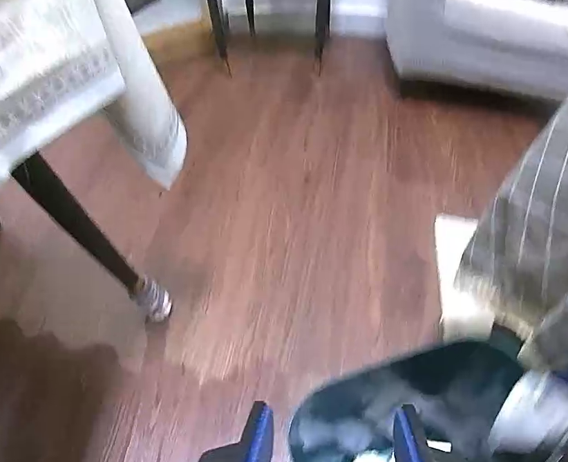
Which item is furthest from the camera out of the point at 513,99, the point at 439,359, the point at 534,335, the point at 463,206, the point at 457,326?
the point at 513,99

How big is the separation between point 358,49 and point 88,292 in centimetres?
124.4

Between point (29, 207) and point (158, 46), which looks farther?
point (158, 46)

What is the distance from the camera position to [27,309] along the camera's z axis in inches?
30.12

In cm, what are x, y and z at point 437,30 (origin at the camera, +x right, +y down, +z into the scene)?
(37.5, -53.8, 97.0)

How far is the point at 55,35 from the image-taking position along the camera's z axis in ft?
0.99

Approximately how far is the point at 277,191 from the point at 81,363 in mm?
531

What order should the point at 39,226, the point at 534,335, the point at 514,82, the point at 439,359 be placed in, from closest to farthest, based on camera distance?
1. the point at 534,335
2. the point at 439,359
3. the point at 39,226
4. the point at 514,82

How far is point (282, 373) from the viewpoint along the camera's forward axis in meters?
0.64

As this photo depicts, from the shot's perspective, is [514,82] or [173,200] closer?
[173,200]

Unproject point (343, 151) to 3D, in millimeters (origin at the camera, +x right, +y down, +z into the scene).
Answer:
(141, -194, 1015)

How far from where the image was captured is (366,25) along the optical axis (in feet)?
5.17

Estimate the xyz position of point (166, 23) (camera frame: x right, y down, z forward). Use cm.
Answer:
(-60.7, -106.6, 192.4)

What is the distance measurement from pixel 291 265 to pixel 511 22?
33.26 inches

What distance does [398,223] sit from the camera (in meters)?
0.84

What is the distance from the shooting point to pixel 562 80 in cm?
96.4

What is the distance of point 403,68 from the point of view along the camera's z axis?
1.09m

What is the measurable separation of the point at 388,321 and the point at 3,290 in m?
0.83

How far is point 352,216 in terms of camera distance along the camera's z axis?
85.9 centimetres

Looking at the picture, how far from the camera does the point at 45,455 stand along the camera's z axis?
0.55m

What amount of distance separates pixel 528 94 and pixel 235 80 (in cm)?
90.0

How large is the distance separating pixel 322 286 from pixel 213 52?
1.18 m

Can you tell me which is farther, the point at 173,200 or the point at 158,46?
the point at 158,46
